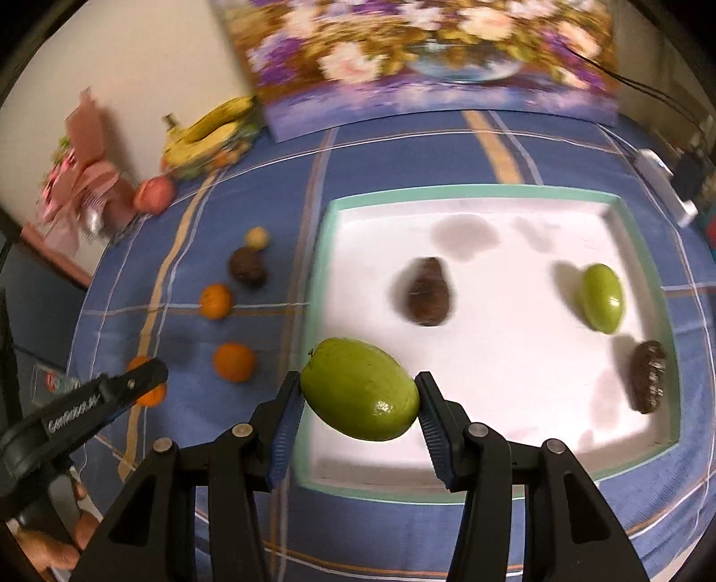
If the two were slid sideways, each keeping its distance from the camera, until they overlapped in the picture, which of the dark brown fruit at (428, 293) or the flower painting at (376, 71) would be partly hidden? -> the flower painting
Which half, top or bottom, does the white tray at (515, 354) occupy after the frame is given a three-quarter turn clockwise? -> top
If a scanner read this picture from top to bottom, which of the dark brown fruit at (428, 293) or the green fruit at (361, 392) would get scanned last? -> the green fruit
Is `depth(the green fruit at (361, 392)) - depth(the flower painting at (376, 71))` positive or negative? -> negative
